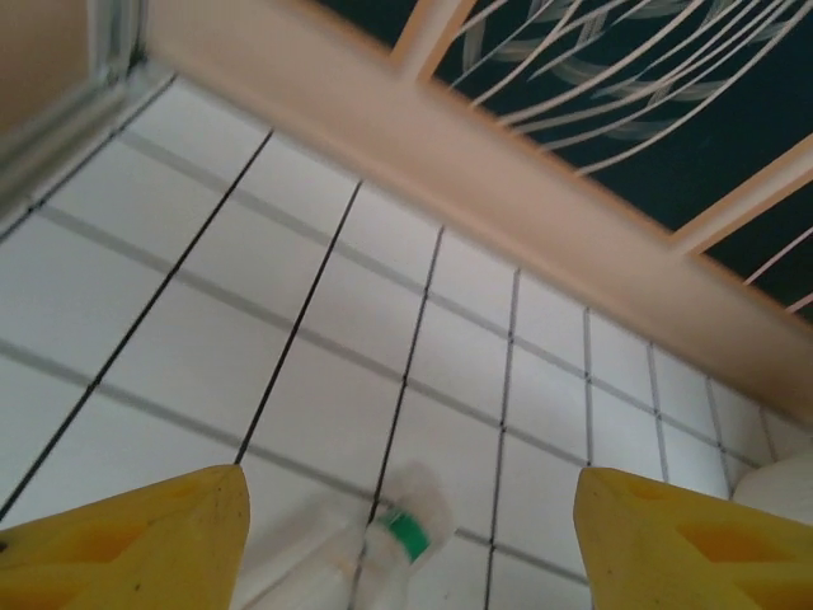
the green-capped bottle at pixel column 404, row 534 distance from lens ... 30.2 cm
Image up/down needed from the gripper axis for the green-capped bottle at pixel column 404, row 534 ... down
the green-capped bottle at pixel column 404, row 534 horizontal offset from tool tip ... left 0.2 cm
